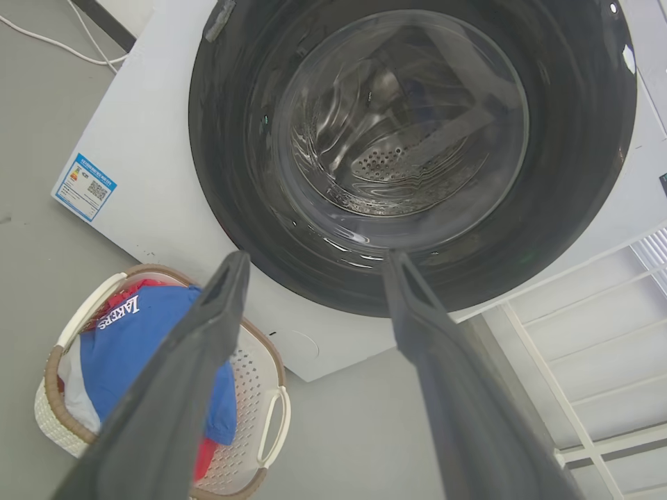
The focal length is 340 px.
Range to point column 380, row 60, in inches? around 15.5 inches
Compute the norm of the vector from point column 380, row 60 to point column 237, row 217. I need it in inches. around 10.6 inches
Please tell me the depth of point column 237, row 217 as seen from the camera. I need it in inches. around 18.4 inches
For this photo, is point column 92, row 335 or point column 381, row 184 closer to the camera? point column 92, row 335
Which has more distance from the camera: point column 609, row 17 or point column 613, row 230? point column 613, row 230
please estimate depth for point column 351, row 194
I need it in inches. around 20.5 inches
